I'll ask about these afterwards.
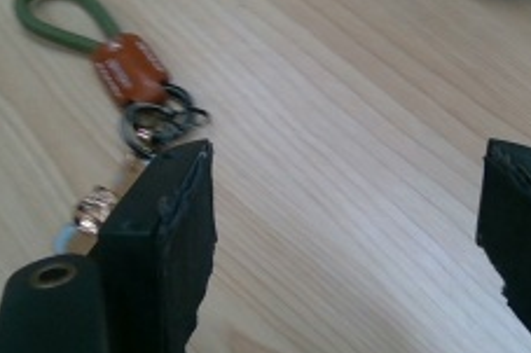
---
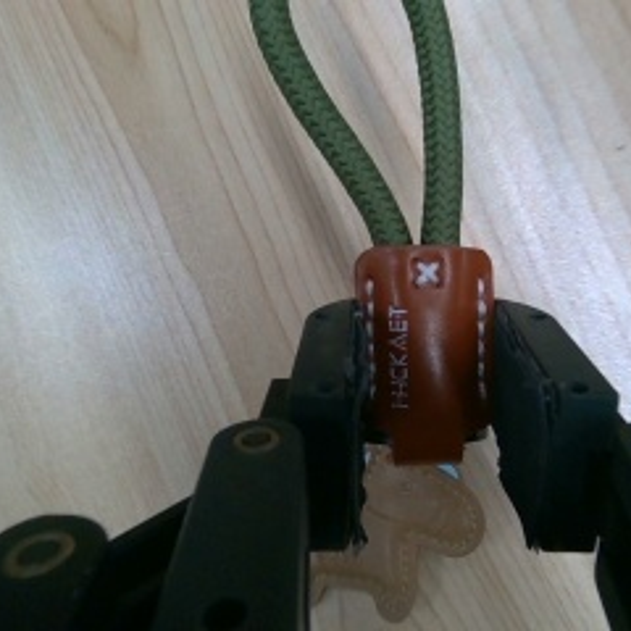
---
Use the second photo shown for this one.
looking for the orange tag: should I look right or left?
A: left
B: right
B
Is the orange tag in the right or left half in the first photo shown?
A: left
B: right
A
